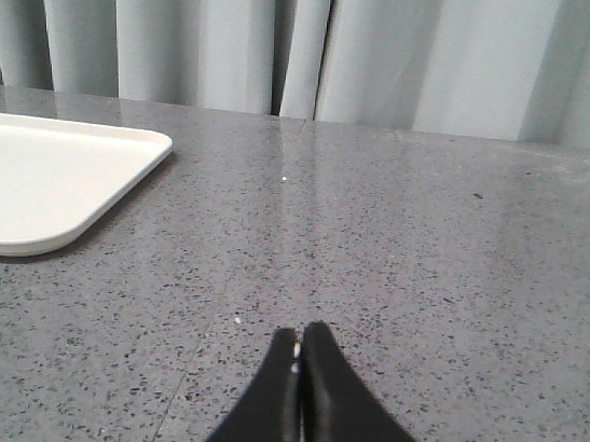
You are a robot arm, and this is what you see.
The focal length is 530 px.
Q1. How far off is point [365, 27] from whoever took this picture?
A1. 22.4 inches

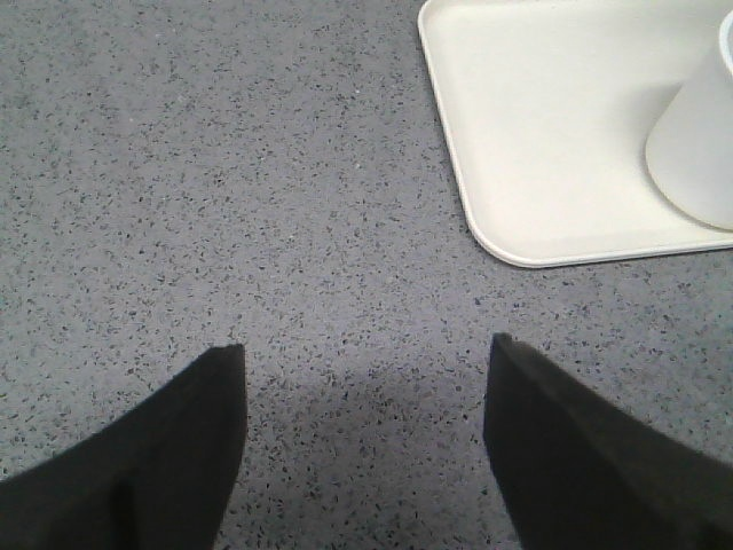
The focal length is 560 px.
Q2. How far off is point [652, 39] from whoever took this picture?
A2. 15.6 inches

